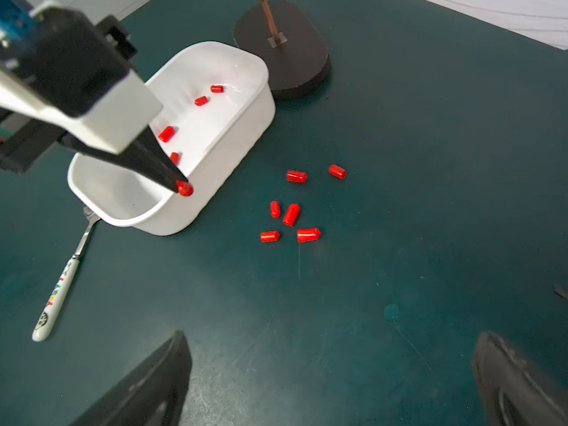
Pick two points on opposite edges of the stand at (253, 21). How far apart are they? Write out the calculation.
Actual size ≈ 11.2 cm
Opposite edges: (233, 36), (284, 0)
Size in the image = √((284 - 233)² + (36 - 0)²) = 62 px
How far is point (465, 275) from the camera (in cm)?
29.0
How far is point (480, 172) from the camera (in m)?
0.340
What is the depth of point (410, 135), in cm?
38.0
